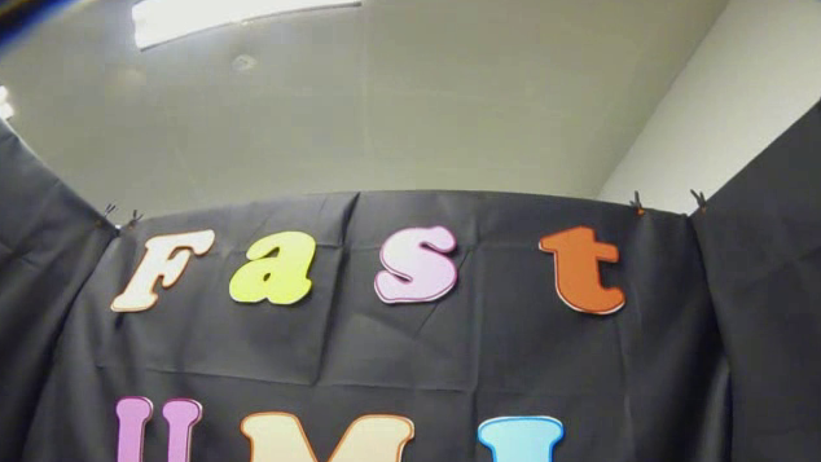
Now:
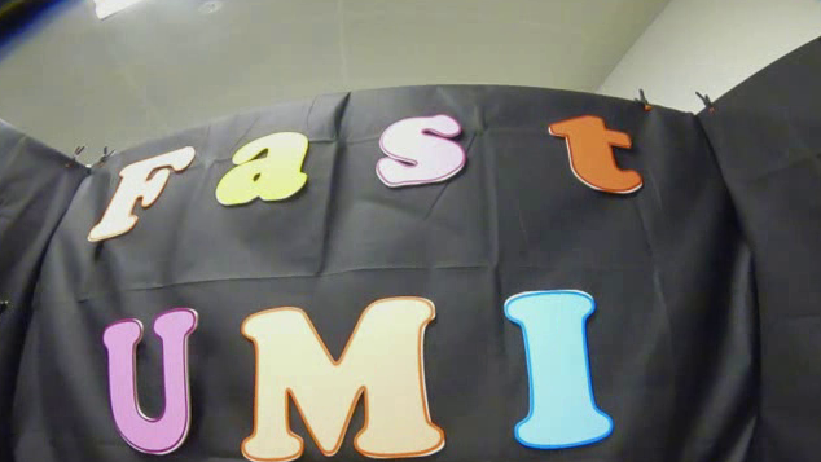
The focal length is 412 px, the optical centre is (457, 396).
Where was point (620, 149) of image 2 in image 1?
[607, 264]
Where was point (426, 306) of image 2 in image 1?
[407, 425]
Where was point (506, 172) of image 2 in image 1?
[494, 291]
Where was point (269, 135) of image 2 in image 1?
[282, 232]
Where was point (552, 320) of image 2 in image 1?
[521, 445]
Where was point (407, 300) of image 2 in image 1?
[390, 419]
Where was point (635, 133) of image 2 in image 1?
[624, 244]
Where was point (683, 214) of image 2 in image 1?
[662, 330]
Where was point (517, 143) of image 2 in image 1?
[507, 259]
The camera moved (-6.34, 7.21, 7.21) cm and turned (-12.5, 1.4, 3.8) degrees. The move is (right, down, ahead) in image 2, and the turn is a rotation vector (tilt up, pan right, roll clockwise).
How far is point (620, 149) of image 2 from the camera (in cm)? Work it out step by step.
Match in image 1: (607, 264)
Lens distortion: too large to triangulate
Depth ≈ 74.4 cm
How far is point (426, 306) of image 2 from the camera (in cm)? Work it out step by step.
Match in image 1: (407, 425)
Lens distortion: too large to triangulate
Depth ≈ 69.3 cm
